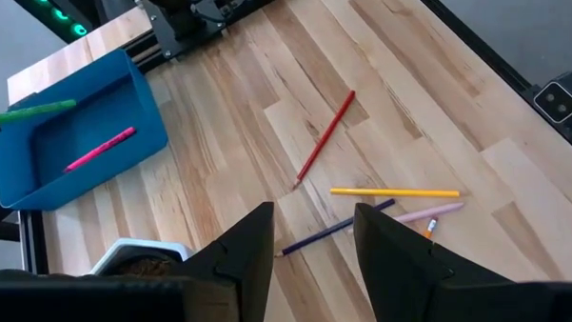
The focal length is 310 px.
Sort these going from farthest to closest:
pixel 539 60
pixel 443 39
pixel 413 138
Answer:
pixel 539 60 > pixel 443 39 > pixel 413 138

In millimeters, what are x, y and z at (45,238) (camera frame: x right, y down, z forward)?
(-393, 127, 503)

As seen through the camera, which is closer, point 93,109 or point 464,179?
point 464,179

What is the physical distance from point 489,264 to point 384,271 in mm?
357

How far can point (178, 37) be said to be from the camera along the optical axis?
567 millimetres

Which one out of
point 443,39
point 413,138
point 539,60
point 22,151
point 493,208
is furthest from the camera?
point 539,60

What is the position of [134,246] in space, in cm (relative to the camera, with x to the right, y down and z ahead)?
(-15.2, 8.6, 31.0)

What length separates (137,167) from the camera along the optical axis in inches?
20.21

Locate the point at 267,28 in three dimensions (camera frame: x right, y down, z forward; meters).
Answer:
(-0.033, -0.241, 0.562)

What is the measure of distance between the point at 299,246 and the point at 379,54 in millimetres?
322

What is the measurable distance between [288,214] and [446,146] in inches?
9.23

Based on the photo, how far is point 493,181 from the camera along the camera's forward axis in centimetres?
38.4

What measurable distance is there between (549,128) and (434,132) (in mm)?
141

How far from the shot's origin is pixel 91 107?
0.58 m

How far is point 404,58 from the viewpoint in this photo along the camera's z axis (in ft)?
1.56

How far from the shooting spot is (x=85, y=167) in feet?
1.55

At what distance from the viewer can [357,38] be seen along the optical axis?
0.51m

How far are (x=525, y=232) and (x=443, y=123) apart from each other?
0.17 metres

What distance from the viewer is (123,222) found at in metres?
0.48

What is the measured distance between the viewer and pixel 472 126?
0.41 metres

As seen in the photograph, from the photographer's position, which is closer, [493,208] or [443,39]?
[493,208]

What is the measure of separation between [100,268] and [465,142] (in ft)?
1.51
